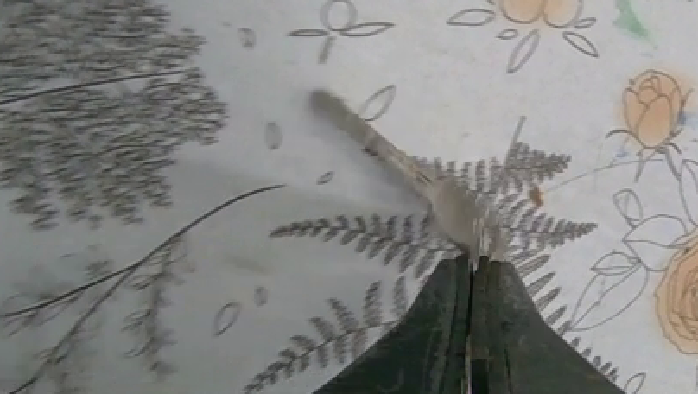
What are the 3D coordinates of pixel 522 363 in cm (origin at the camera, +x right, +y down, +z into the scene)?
(2.1, 2.0, 8.7)

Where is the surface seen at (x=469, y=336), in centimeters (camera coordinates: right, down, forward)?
(1.6, 1.9, 9.8)

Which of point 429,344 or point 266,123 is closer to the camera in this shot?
point 429,344

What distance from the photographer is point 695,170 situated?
17.9 centimetres

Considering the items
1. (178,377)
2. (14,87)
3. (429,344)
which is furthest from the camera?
(178,377)

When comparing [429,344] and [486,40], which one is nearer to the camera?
[429,344]

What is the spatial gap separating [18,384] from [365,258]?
0.259 feet

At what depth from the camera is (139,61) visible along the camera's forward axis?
160 millimetres

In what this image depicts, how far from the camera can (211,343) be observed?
0.18 meters

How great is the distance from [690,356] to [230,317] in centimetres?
12.3

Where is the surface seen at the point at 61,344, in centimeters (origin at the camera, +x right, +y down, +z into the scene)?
(-6.1, 3.2, 17.6)

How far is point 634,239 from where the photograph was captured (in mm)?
183

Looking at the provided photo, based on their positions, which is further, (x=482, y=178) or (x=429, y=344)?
(x=482, y=178)

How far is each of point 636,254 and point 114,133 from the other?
0.415 feet

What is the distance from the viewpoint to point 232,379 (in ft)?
0.60

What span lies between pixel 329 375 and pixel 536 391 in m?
0.11

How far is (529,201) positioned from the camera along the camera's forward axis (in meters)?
0.18

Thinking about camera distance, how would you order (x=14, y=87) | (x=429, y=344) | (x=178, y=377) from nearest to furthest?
(x=429, y=344) < (x=14, y=87) < (x=178, y=377)

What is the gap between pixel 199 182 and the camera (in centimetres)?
16.8

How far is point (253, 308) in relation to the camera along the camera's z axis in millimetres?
178

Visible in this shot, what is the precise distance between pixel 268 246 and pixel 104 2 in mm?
60

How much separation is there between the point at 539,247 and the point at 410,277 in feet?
0.11

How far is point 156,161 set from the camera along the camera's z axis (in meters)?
0.17
